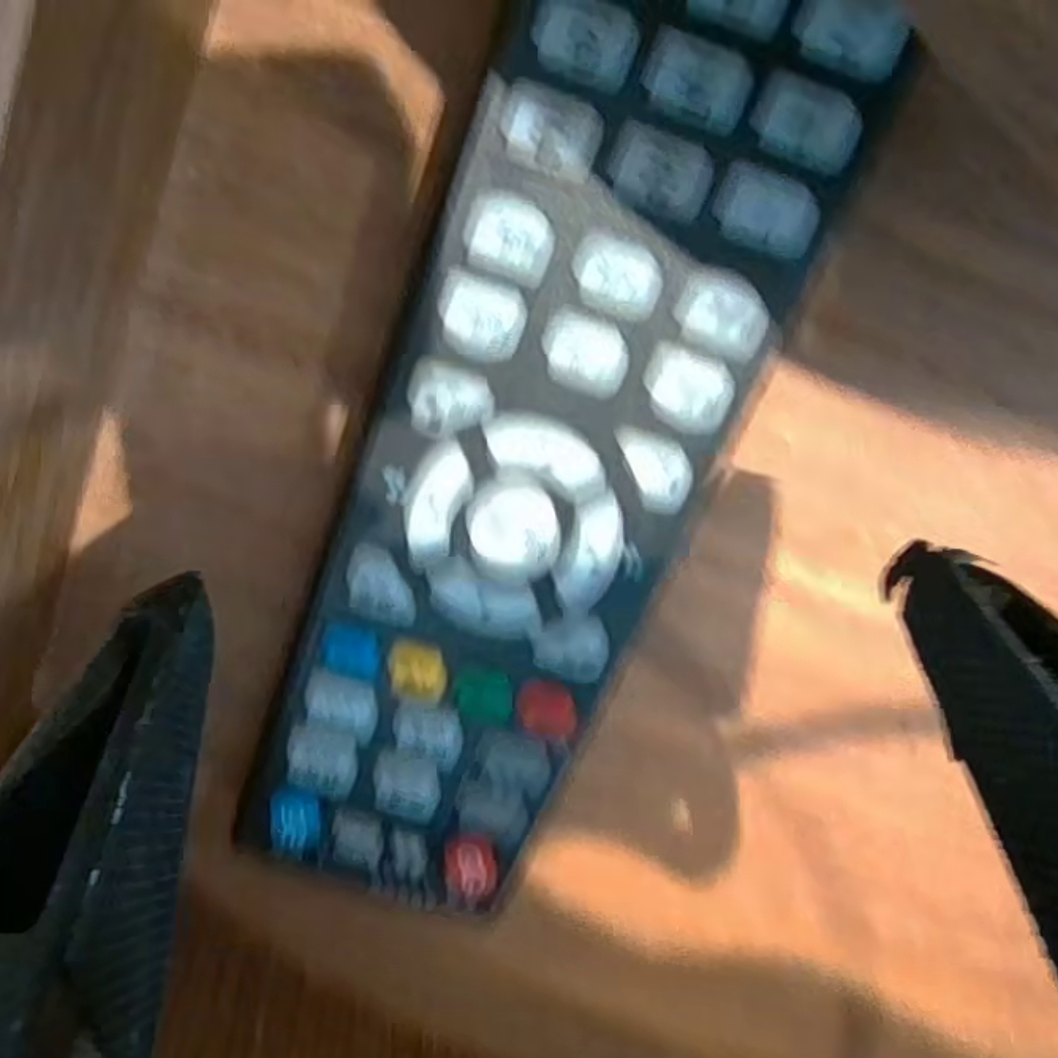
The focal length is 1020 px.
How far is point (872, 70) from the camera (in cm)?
12.7
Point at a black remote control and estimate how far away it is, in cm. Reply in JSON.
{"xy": [445, 693], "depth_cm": 16.5}
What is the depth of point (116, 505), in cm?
16.4
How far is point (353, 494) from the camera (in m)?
0.154
